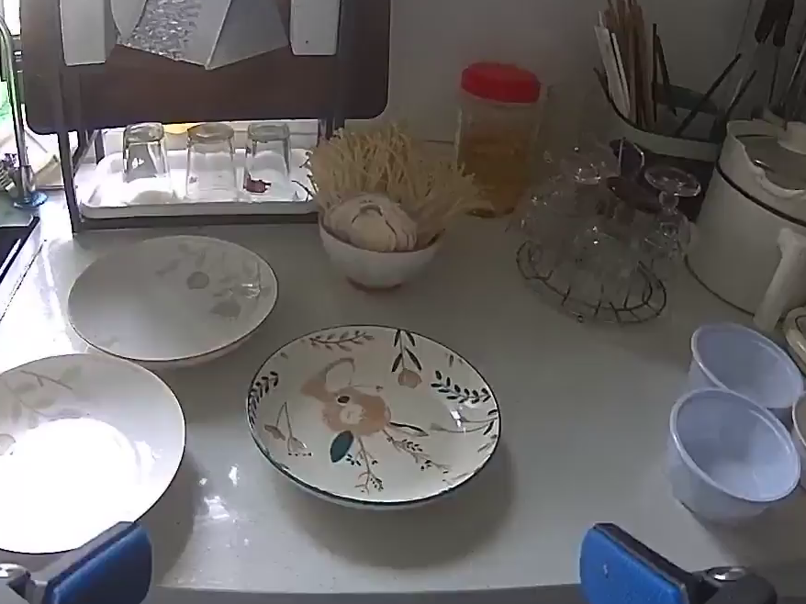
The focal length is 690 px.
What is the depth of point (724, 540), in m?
0.464
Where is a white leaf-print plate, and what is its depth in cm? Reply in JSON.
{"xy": [162, 301], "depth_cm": 61.1}
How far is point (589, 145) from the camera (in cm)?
66.6
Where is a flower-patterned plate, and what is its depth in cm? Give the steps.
Location: (366, 413)
Opposite edges: (248, 417), (499, 417)
Span in pixels = 499 - 248 = 251 px
True span ~ 18.4 cm
Distance from the camera = focal length * true span / span in pixels = 690 * 18.4 / 251 = 50.6 cm
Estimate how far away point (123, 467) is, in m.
0.460
